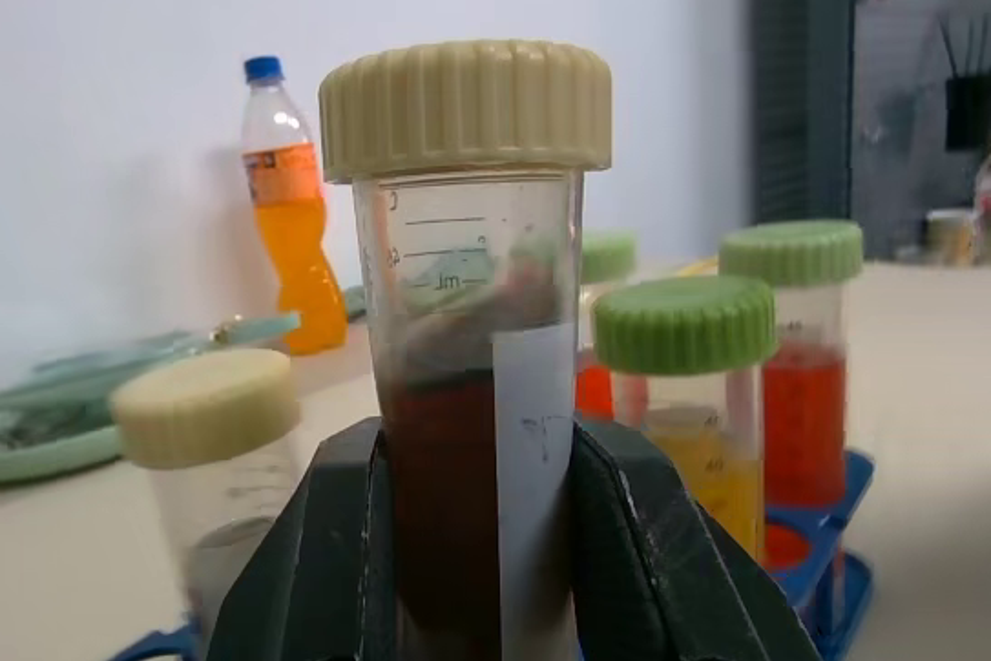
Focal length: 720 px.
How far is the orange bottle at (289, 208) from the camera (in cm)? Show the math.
True size ≈ 24.4 cm
Endpoints: (260, 56), (317, 348)
Size in pixels = √((317 - 260)² + (348 - 56)²) = 298 px
Depth = focal length × true size / size in pixels = 720 × 24.4 / 298 = 59.0 cm
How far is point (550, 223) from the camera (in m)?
0.078
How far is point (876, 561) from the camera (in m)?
0.236
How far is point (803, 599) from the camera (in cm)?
16.6
